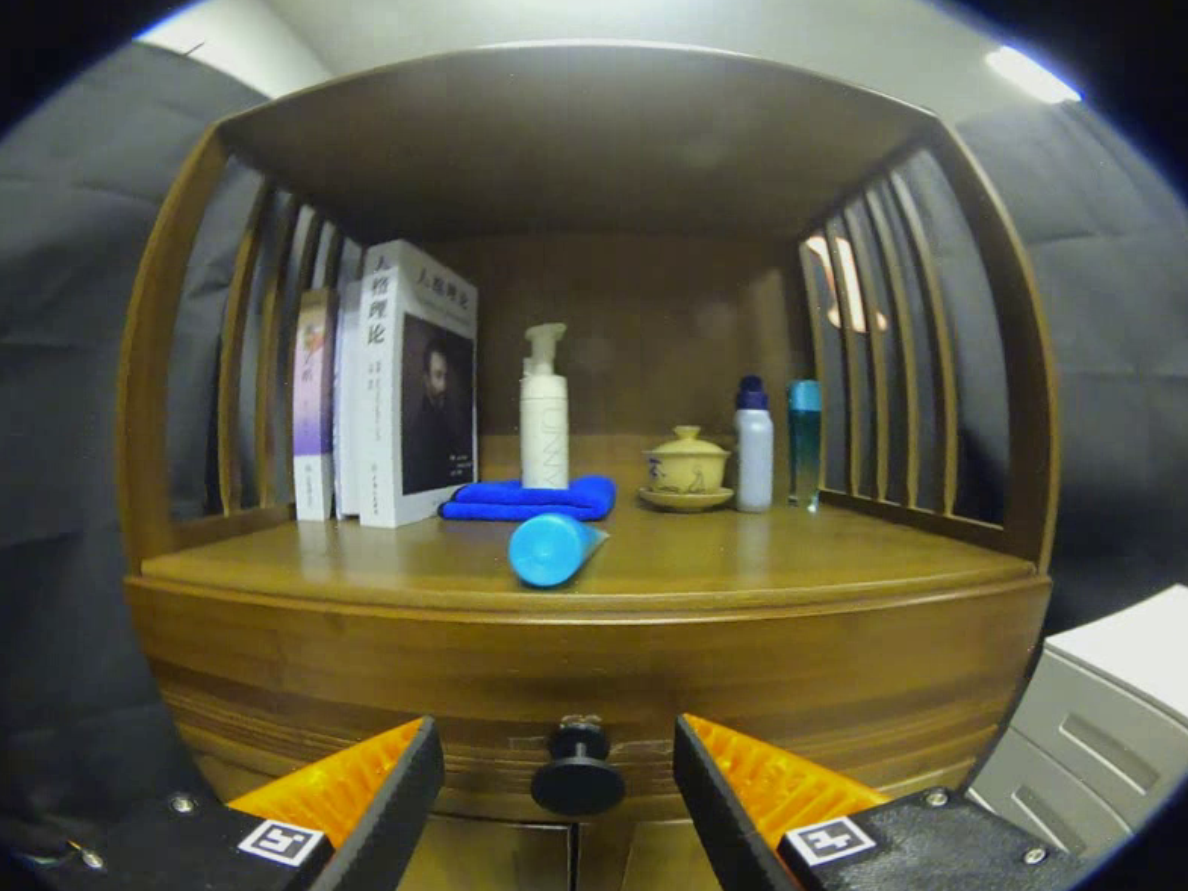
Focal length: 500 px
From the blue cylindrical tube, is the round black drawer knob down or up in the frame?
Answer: down
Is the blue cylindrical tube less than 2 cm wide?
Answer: no
